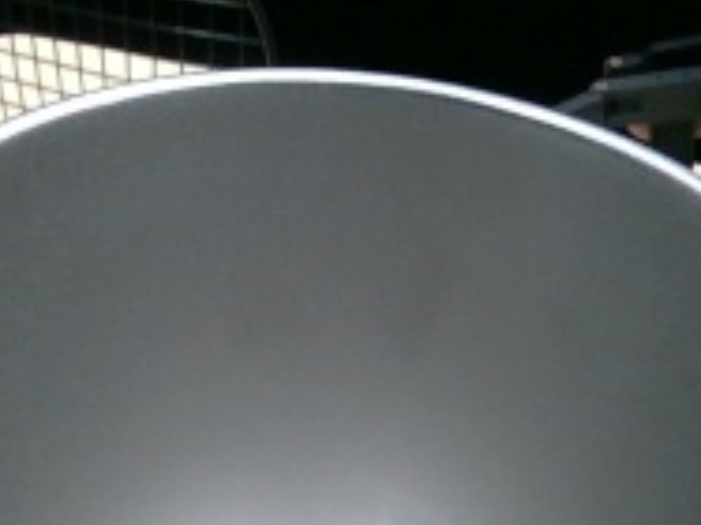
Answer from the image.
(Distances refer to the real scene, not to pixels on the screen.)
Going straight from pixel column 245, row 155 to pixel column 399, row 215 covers 0.8 inches.
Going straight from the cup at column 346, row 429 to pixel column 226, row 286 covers 1.2 inches.
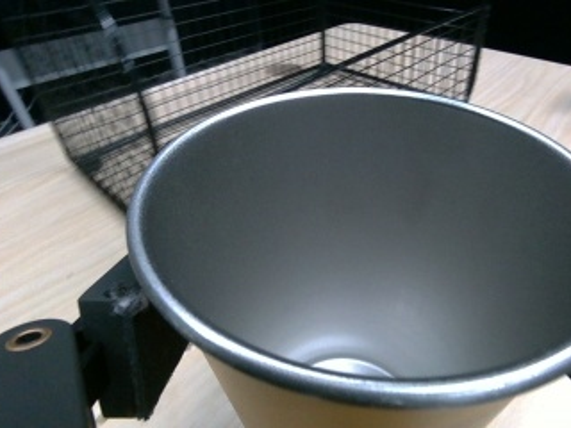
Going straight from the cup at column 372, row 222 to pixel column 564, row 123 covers 14.4 inches.
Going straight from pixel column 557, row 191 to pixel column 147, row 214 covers 2.9 inches.
